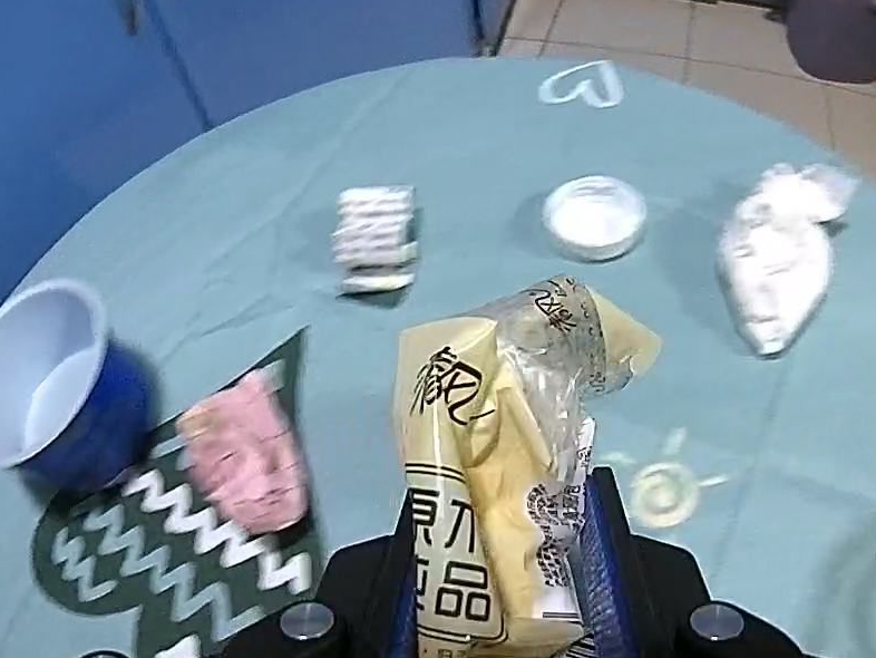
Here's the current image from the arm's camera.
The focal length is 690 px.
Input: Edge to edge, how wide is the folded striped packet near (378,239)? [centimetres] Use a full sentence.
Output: From the image, the width of the folded striped packet near (378,239) is estimated at 3.8 centimetres.
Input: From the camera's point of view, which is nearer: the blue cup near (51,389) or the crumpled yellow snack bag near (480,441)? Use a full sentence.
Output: Between the blue cup near (51,389) and the crumpled yellow snack bag near (480,441), the one more in the foreground is the crumpled yellow snack bag.
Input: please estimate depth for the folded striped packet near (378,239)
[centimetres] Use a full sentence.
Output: The estimated depth of the folded striped packet near (378,239) from the camera is 28.5 centimetres.
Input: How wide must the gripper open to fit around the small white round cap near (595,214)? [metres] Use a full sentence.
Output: The small white round cap near (595,214) has a width of 0.045 metres.
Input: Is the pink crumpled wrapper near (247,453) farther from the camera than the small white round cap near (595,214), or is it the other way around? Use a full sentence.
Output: Comparing how far the pink crumpled wrapper near (247,453) and the small white round cap near (595,214) are from the camera, the farther is the small white round cap.
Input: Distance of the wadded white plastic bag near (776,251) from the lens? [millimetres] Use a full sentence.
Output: Relative to the camera, the wadded white plastic bag near (776,251) sits at a depth of 262 millimetres.
